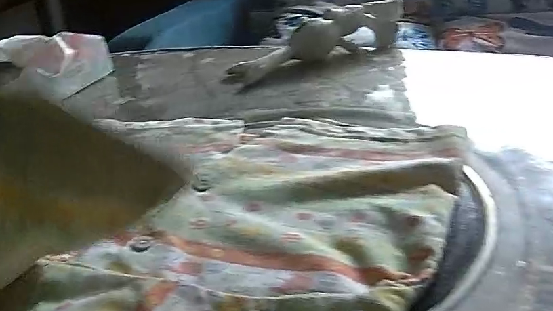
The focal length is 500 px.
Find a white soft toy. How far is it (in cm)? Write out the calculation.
Pixel: (314, 38)
Endpoints: (309, 18), (320, 61)
Apparent span = √((320 − 309)² + (61 − 18)²) = 44 px
Actual span ≈ 5.0 cm
Depth = focal length × actual span ÷ apparent span = 500 × 5.0 ÷ 44 = 56.8 cm
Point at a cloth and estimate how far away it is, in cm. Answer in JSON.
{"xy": [303, 218], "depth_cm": 30.0}
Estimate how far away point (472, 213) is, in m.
0.287
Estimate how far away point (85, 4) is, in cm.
246.2
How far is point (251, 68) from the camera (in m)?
0.526
